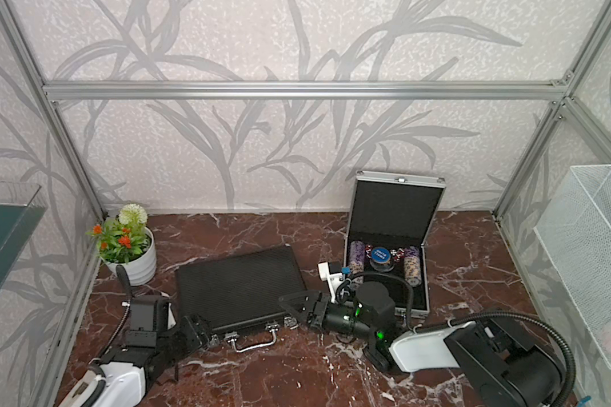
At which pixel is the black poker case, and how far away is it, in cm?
(248, 291), 100.1 cm
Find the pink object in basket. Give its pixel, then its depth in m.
(610, 333), 0.753 m
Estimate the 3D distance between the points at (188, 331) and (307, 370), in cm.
29.1
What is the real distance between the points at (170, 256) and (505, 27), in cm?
94.4
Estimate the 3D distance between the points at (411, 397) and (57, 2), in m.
1.08
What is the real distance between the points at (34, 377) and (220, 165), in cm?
68.1
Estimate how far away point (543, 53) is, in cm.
92.0
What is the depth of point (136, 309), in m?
0.69
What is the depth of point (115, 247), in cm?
94.6
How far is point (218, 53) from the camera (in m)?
0.92
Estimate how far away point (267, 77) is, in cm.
96.1
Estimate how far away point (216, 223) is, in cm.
121.5
